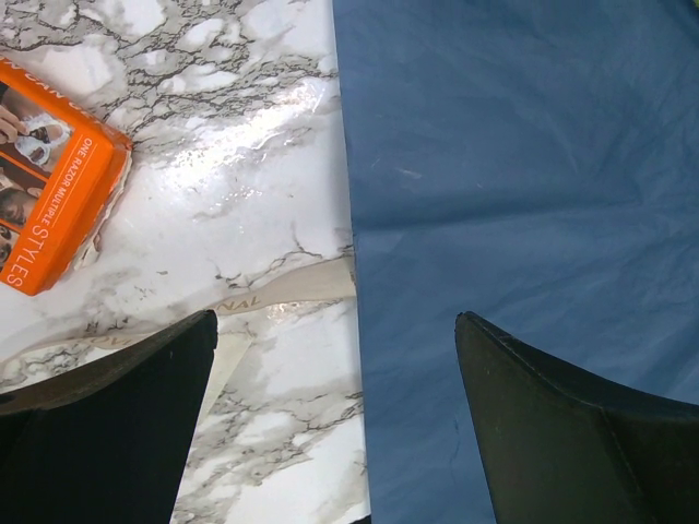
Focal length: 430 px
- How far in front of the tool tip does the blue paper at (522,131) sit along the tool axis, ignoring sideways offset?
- approximately 13.5 cm
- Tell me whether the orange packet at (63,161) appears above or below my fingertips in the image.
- above
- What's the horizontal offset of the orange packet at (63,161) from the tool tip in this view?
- 13.7 cm to the left
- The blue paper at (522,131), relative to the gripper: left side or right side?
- right
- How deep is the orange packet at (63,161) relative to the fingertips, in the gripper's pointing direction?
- approximately 9.4 cm
